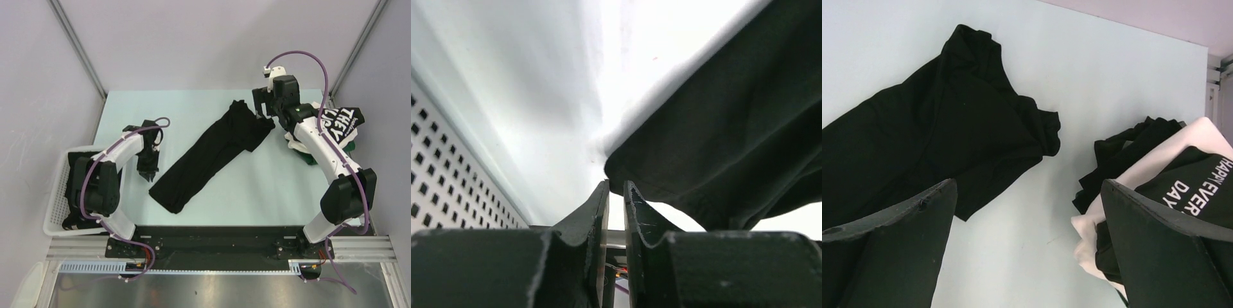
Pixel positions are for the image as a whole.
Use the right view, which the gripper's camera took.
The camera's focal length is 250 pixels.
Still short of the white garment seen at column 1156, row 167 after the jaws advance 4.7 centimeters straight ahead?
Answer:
Yes.
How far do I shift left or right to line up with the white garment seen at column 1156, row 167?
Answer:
Seen from the wrist camera, the white garment seen at column 1156, row 167 is offset from the fingertips by 14.9 centimeters right.
